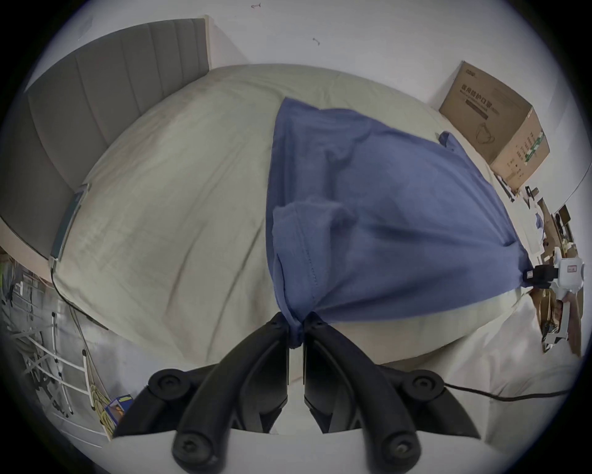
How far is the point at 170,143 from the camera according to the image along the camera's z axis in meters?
0.23

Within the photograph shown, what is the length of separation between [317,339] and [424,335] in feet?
0.53

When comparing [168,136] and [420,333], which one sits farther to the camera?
[168,136]

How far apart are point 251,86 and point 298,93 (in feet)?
0.48

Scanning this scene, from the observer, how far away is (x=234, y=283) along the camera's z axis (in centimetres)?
13.9

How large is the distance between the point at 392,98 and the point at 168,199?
33.34 inches

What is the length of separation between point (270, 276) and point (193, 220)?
0.10 metres

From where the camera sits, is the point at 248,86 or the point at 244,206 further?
the point at 248,86

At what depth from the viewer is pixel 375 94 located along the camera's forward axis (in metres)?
0.48

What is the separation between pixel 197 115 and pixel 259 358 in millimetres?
427

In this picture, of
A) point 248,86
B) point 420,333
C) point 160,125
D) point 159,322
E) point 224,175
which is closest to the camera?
point 159,322

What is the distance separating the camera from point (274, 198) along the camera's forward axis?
0.613ft

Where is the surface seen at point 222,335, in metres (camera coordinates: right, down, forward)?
(-0.059, 0.078, 0.118)

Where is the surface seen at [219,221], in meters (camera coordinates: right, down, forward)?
(-0.077, -0.016, 0.165)

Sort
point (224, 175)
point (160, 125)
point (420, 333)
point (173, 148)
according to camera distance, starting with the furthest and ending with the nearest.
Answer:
point (160, 125), point (173, 148), point (224, 175), point (420, 333)

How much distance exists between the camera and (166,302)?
0.403 feet

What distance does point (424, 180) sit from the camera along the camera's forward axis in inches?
9.61

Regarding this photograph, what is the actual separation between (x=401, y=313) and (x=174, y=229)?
250mm

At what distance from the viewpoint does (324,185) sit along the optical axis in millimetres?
206

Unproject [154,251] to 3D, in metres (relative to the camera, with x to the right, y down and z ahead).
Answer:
(-0.145, 0.014, 0.142)

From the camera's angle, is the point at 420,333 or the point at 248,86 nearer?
the point at 420,333

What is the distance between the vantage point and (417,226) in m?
0.20

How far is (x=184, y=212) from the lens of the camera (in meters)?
0.17
